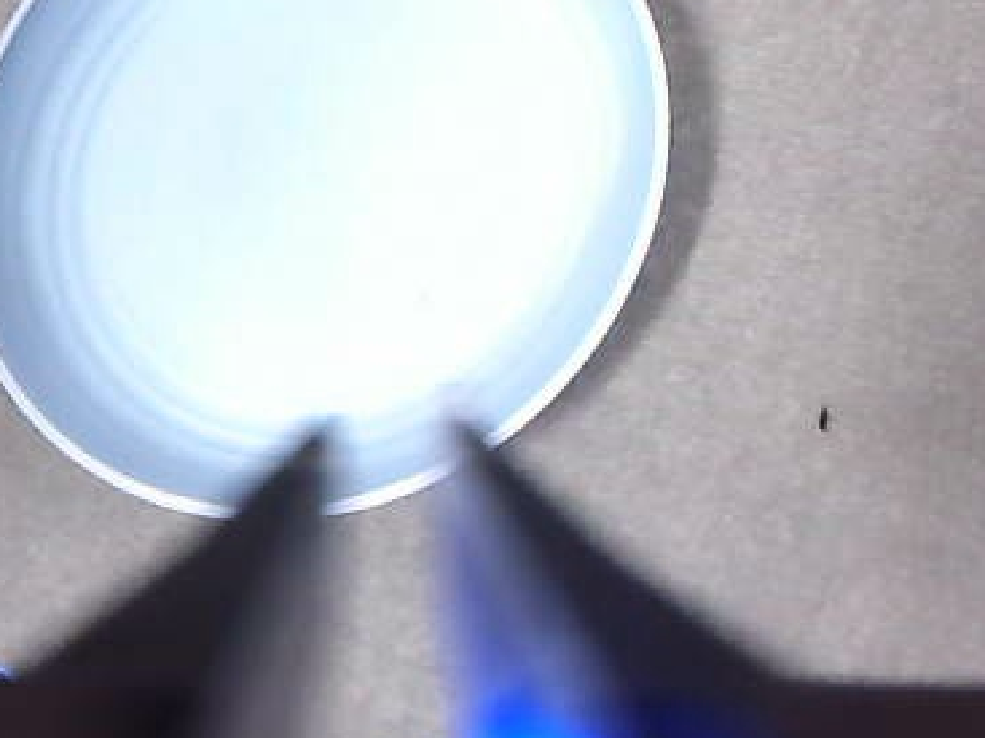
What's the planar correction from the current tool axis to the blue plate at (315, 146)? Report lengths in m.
It's 0.023 meters to the left and 0.037 meters down in the gripper's frame.
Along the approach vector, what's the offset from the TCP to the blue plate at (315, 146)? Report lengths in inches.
9.0 inches from the fingertips.
